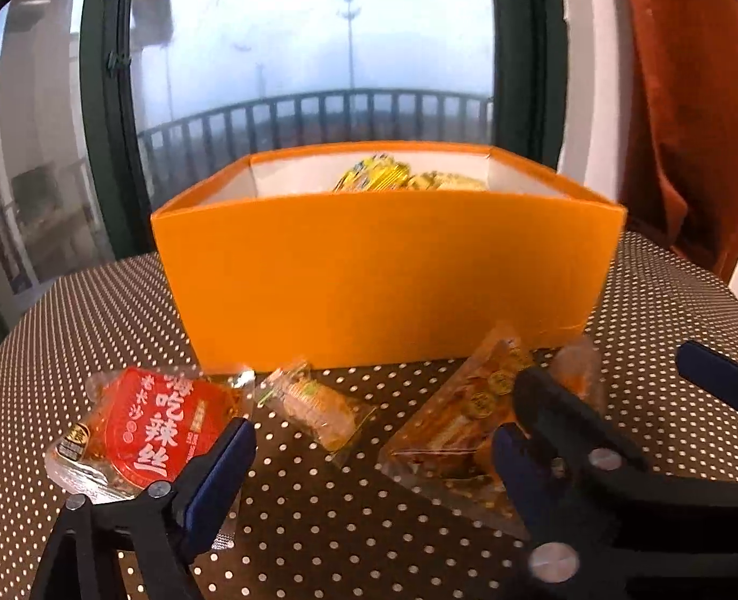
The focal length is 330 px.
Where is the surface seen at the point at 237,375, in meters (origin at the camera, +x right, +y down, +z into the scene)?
(-0.086, 0.048, 0.199)

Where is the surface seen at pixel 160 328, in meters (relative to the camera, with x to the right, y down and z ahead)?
(-0.187, 0.021, 0.253)

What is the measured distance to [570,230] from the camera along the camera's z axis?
15.9 centimetres

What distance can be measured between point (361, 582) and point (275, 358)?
13.6 centimetres

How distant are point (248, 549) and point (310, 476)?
50mm

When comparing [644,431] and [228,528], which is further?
[644,431]

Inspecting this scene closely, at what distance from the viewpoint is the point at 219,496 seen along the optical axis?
2.81 inches

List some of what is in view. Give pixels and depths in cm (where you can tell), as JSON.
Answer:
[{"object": "red packet", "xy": [139, 436], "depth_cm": 11.8}, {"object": "dotted tablecloth", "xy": [343, 548], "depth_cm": 11.3}, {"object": "small clear packet", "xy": [316, 407]}]

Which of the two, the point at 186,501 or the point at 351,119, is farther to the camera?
the point at 351,119

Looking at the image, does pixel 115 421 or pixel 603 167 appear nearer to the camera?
pixel 115 421

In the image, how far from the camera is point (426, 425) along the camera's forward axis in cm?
14.7

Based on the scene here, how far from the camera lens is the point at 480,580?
0.095 m

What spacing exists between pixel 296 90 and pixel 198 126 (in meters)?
0.191

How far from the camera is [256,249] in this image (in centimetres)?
15.3

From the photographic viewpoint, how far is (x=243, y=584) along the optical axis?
94 mm

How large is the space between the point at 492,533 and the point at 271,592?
0.335 ft

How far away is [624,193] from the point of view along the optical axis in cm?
46.0

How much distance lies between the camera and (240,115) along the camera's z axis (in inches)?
19.50
